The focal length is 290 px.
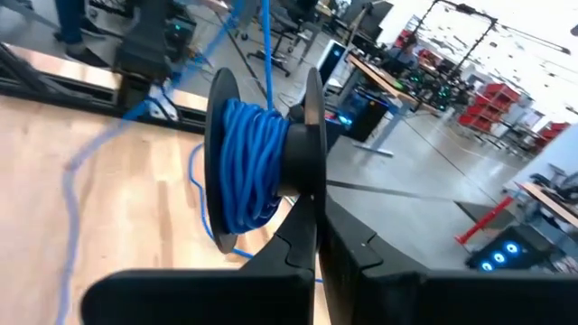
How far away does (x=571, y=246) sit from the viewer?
211.8 cm

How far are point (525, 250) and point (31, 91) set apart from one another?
106.75 inches

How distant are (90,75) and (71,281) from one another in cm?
47.4

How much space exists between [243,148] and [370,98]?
10.408 ft

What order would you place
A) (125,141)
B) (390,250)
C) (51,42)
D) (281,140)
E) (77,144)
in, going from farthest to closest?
(51,42), (125,141), (77,144), (281,140), (390,250)

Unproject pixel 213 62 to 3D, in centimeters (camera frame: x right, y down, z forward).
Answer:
(-82.2, -106.0, 317.2)

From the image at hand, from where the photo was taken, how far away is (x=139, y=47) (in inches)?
19.86

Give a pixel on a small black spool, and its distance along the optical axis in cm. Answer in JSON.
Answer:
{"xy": [260, 164], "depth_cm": 10.9}

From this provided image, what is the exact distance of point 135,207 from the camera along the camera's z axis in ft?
1.350

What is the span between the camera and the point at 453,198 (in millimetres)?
3297

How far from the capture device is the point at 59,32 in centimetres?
212.3

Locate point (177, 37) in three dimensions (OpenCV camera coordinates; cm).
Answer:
(-92.8, -101.8, 240.5)

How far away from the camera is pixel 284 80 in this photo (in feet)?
12.122

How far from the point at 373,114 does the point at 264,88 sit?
1.253 meters

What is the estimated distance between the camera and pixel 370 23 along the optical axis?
338.8 cm

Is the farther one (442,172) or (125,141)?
(442,172)

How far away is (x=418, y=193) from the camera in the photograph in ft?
9.712

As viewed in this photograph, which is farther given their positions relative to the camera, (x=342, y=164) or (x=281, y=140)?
(x=342, y=164)
